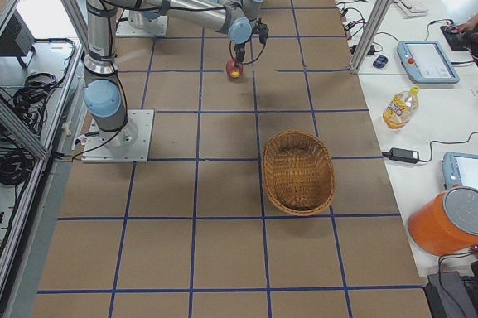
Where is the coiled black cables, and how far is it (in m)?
(13, 167), 1.999 m
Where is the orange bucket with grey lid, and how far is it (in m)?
(457, 219), 0.915 m
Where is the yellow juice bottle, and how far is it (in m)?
(402, 107), 1.257 m
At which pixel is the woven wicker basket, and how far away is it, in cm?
(299, 166), 113.9 cm
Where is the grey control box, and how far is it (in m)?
(17, 40), 2.191 m
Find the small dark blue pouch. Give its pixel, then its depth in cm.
(380, 62), 152.0 cm
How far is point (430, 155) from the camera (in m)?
1.27
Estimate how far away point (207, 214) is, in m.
1.07
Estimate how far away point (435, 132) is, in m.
1.33
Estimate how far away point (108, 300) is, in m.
0.93
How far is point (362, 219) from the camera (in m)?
1.05
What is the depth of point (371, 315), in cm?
90.4
